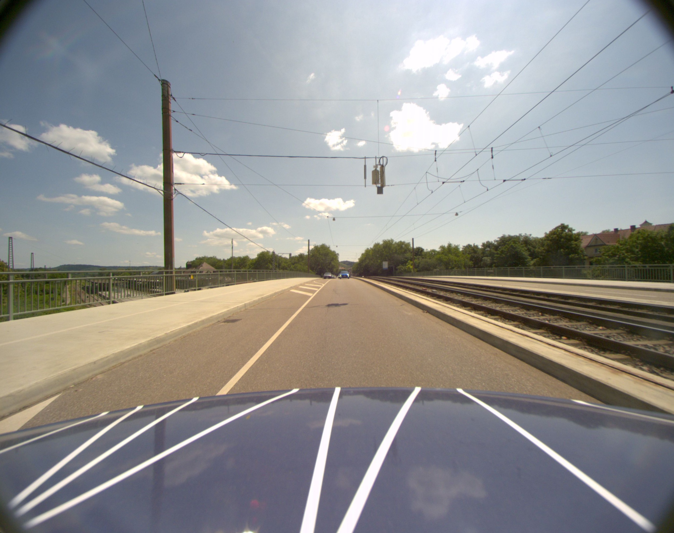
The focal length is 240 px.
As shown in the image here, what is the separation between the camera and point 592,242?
5249 centimetres

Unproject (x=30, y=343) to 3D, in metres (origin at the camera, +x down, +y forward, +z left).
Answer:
(1.48, 4.70, 6.12)

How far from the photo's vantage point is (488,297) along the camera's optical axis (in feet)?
32.5

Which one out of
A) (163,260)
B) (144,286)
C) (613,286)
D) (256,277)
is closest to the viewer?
(144,286)

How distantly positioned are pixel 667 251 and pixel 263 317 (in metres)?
50.2

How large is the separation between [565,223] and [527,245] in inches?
816

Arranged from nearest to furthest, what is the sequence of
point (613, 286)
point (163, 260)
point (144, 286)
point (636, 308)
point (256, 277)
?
point (636, 308), point (144, 286), point (163, 260), point (613, 286), point (256, 277)

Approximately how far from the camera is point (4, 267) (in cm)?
5005

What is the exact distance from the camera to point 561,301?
30.4 ft

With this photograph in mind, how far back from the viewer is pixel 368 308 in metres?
9.15

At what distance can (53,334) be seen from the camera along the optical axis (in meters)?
5.37

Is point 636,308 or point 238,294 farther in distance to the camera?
point 238,294

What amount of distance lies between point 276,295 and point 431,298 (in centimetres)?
854

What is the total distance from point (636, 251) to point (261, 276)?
50.0 meters

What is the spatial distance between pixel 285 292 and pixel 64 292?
33.5 feet

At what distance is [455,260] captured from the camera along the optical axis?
3024 inches

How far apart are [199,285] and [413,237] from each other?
63.9 metres

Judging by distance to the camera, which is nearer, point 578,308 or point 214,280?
point 578,308

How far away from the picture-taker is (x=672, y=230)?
2989 centimetres

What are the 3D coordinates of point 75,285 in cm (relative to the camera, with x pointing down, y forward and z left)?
(50, 746, 829)

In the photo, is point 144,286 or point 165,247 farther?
point 165,247

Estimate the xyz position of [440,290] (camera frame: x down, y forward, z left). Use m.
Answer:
(1.21, 13.38, -5.79)

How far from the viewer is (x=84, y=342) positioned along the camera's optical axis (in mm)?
4814
